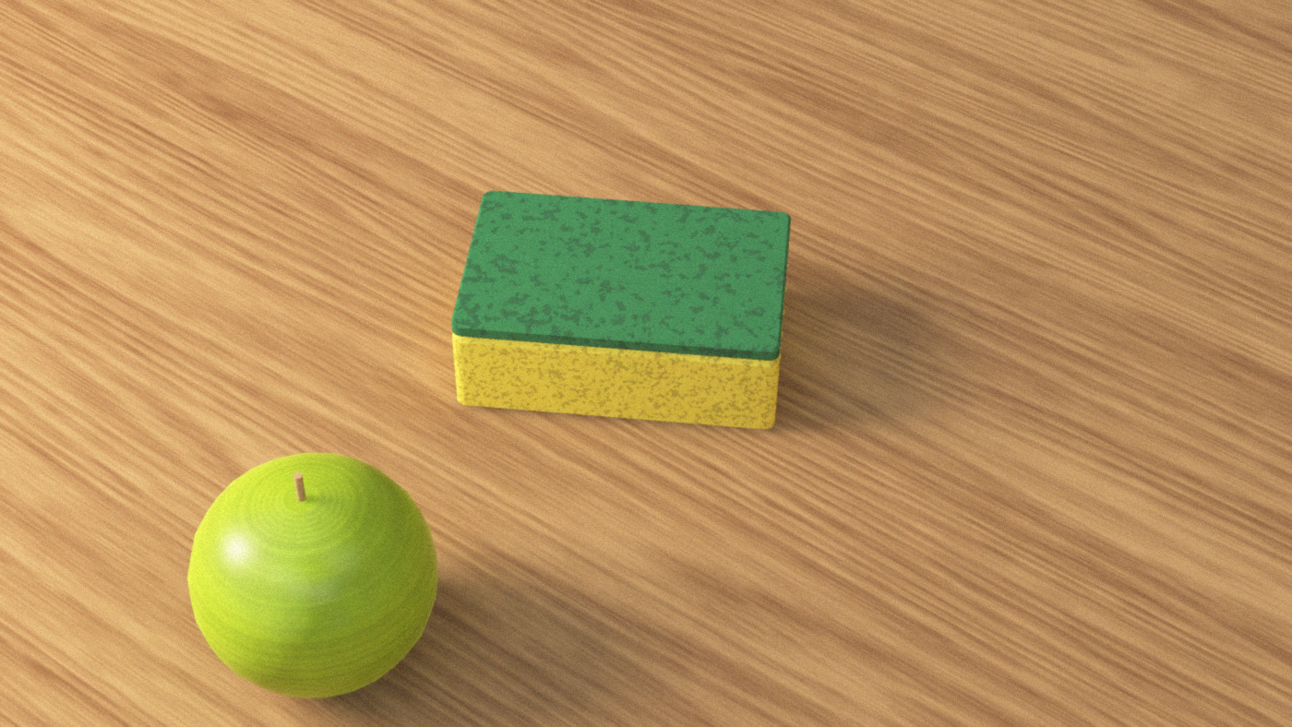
The 3D distance between the point at (45, 398) and the sponge at pixel (623, 309) comes to 20.9 centimetres.
Along the camera's viewing axis, the point at (690, 414) is 71.2 centimetres out.
The estimated depth of the sponge at pixel (623, 309) from the camera is 70.0 centimetres.
For the point at (375, 69) versus the point at (935, 518), closer to the camera is the point at (935, 518).
The camera sees the point at (400, 662) at a depth of 64.3 centimetres.
From where the picture was taken, the point at (350, 689) is about 61.3 centimetres away.
A straight line from the point at (375, 69) to the point at (690, 414) would be 24.5 centimetres long.
